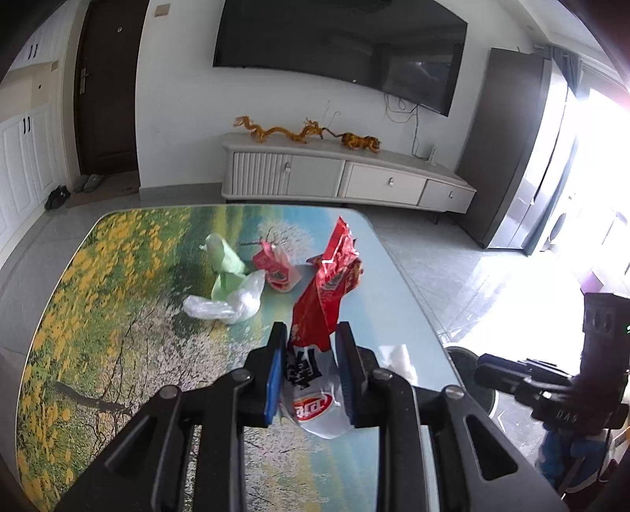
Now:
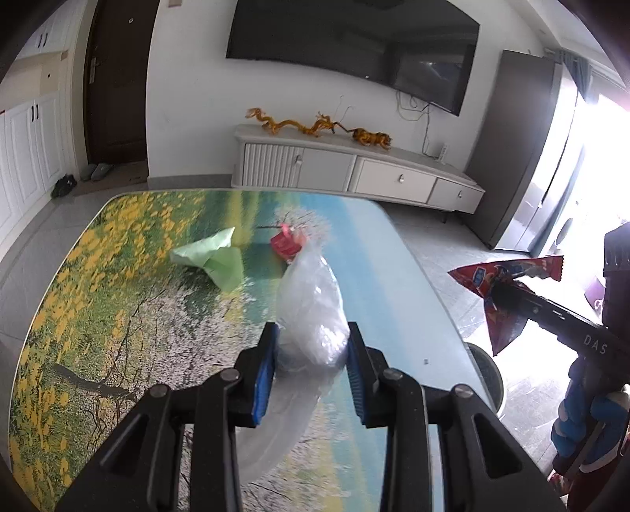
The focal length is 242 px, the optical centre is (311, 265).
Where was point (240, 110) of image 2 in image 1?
[228, 119]
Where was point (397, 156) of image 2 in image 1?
[386, 159]
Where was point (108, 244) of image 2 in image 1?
[99, 264]
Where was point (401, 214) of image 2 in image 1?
[392, 216]
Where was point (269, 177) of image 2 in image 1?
[258, 185]
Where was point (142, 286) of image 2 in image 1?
[133, 306]
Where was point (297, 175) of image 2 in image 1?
[286, 182]
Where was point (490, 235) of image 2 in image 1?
[483, 234]
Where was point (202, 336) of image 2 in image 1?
[189, 354]
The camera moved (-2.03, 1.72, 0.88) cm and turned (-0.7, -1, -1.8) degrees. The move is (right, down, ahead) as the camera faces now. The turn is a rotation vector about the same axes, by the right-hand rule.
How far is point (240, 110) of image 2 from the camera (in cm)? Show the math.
Same point in image 1: (228, 119)
Lens distortion: too large to triangulate
Estimated depth ≈ 111.1 cm
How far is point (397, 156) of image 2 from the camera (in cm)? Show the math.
Same point in image 1: (386, 159)
Lens distortion: too large to triangulate
Estimated depth ≈ 126.5 cm
